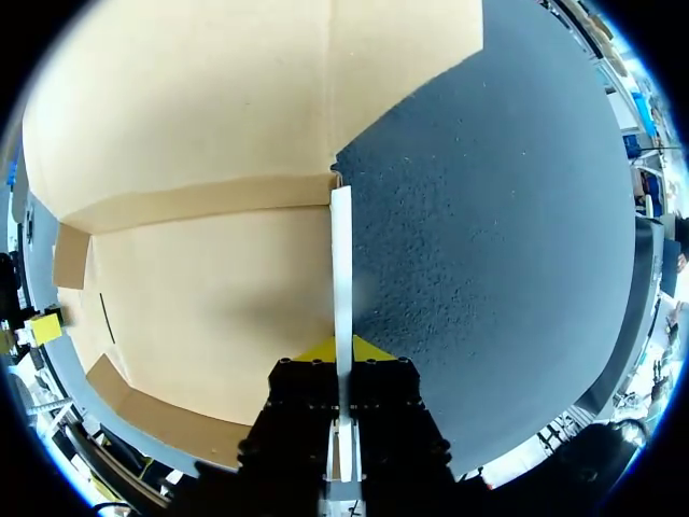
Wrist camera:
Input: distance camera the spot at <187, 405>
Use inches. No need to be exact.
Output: The z-distance from the camera to the spot at <187, 405> is 4in.
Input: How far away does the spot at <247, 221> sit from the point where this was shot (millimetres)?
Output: The z-distance from the camera to the spot at <247, 221> is 98mm.
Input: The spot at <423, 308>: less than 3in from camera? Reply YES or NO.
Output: NO
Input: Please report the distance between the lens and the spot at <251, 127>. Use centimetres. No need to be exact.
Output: The spot at <251, 127> has a depth from the camera of 9cm.
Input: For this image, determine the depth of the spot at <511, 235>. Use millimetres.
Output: The depth of the spot at <511, 235> is 104mm.
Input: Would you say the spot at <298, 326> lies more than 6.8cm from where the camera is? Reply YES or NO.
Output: YES
